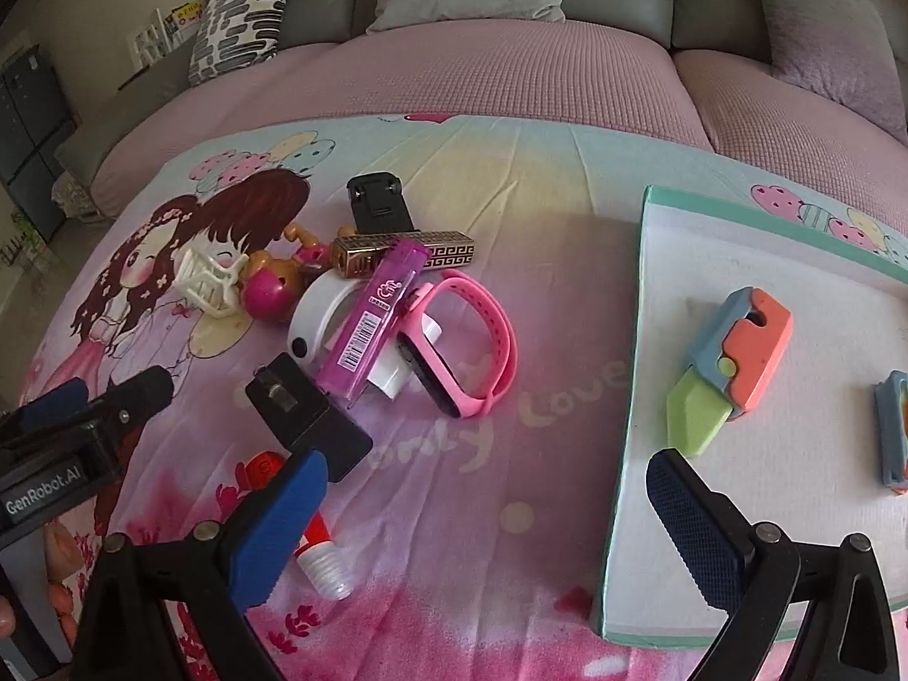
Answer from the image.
**Question:** Answer down or up: on screen, which way is the pink watch from the white tray near column 797, row 464?
Options: down | up
**Answer:** up

**Question:** which direction does the pink watch need to be dragged to reach the white tray near column 797, row 464, right or left?
Options: right | left
**Answer:** right

**Question:** Imagine sliding the cartoon-printed cloth near column 468, row 531 to where the white tray near column 797, row 464 is: how far left/right, up/down and forward/back does it go, by the camera's axes?
Options: 16.3 cm to the right / 1.9 cm up / 1.2 cm back | 16.3 cm to the left / 1.9 cm up / 1.2 cm back
**Answer:** 16.3 cm to the right / 1.9 cm up / 1.2 cm back

**Question:** Would you say the pink watch is wider than 3 cm?
Options: No | Yes
**Answer:** Yes

